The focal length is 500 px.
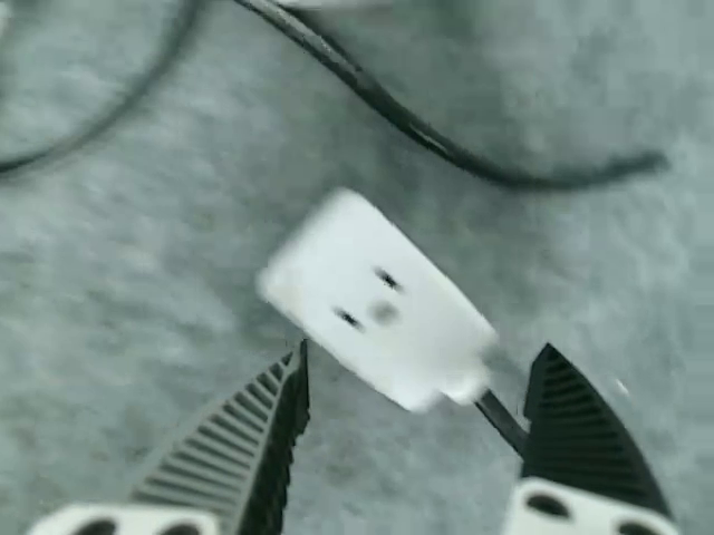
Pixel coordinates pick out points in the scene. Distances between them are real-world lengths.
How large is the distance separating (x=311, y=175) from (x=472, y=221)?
42 mm

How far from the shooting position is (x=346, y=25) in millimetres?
111

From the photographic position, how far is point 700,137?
0.130 metres

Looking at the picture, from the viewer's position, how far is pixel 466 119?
0.120 metres

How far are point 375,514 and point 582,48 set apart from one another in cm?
13.5

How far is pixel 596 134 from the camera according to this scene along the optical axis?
126mm

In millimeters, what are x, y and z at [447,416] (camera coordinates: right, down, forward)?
(25, 41, 140)

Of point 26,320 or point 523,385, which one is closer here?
point 26,320

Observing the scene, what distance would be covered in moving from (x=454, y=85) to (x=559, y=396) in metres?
0.073

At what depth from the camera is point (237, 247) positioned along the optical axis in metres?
0.121

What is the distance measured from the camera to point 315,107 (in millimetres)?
115

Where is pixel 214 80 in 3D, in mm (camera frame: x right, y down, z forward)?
(-31, -41, 111)

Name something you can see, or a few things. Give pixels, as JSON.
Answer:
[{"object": "white outlet socket", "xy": [374, 294]}]

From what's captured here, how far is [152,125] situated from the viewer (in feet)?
0.366

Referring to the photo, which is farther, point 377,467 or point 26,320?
point 377,467

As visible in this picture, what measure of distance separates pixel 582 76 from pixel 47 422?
6.15 inches

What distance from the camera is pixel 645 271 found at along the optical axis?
13.8cm
